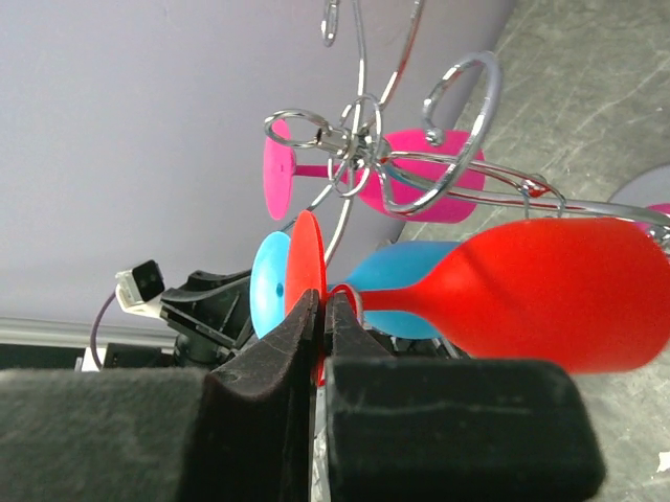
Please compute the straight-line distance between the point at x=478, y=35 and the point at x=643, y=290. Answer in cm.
59.1 cm
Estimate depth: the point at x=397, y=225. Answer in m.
0.802 m
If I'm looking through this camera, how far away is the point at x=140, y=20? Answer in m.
0.523 m
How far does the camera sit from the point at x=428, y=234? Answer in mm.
690 mm
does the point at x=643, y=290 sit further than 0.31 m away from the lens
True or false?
false
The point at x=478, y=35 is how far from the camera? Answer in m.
0.639 m
